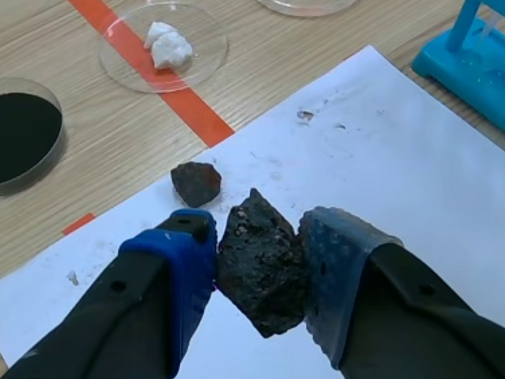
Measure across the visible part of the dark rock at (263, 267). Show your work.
Real span: about 2.4 cm
Edges: (230, 300), (296, 235)
Apparent span = sqrt((296 - 230)^2 + (300 - 235)^2) = 93 px
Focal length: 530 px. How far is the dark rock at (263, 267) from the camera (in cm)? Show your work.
Distance = focal length * real span / apparent span = 530 * 2.4 / 93 = 13.7 cm
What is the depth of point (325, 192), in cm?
30.8
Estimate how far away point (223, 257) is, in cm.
13.7
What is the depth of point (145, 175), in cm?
32.0
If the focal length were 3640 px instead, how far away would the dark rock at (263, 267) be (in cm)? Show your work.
Distance = focal length * real span / apparent span = 3640 * 2.4 / 93 = 93.9 cm
